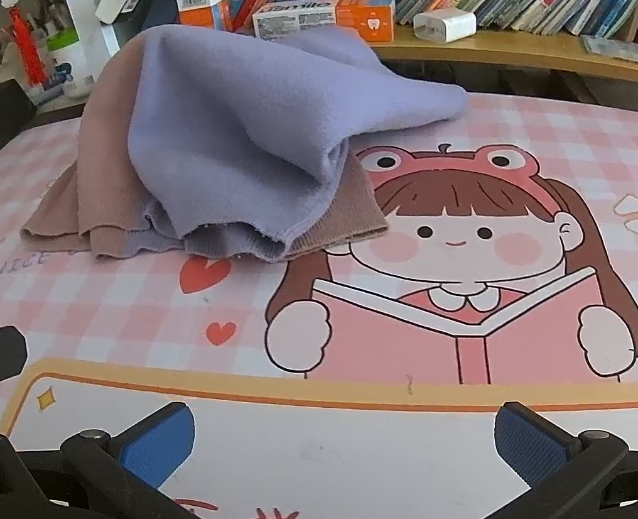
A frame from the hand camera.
What distance separates the white charger @ (446, 25) from the camera in millimeters?
~402mm.
Work out how far the spot at pixel (86, 458) is from the camera's viewpoint. (in millimeters)
~73mm.
What's the depth to the spot at pixel (191, 158) in millimeters?
~306mm.
Does the spot at pixel (623, 249) appear closer to the camera than the spot at pixel (574, 2) in this picture?
Yes.
